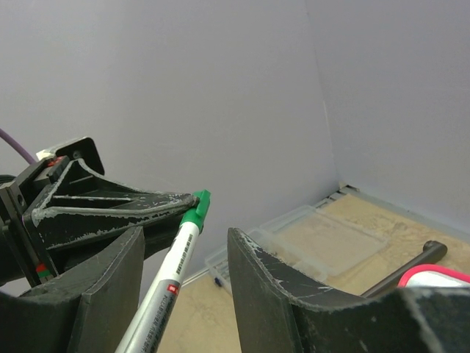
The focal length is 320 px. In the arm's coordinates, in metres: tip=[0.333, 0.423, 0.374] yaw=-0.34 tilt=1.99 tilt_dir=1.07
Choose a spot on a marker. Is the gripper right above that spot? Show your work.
Marker: at (175, 260)
Going straight down, the gripper lands at: (186, 237)
Offset right in the picture ≈ -0.003 m
Offset up in the picture ≈ -0.020 m
Picture right, in the arm's axes = (cos(yaw), sin(yaw)) = (cos(-0.34), sin(-0.34)) = (0.943, -0.333)
Picture up, in the arm's axes = (-sin(yaw), cos(yaw)) = (0.333, 0.943)
Move = offset right × picture right + offset up × picture up = -0.003 × (0.943, -0.333) + (-0.020) × (0.333, 0.943) = (-0.009, -0.018) m
New position = tip + move = (0.333, 0.423) + (-0.009, -0.018) = (0.324, 0.405) m
Distance to move = √((-0.009)² + (-0.018)²) = 0.02012 m
Lined up (within 0.02 m)? 0.02012 ≥ 0.02, so no
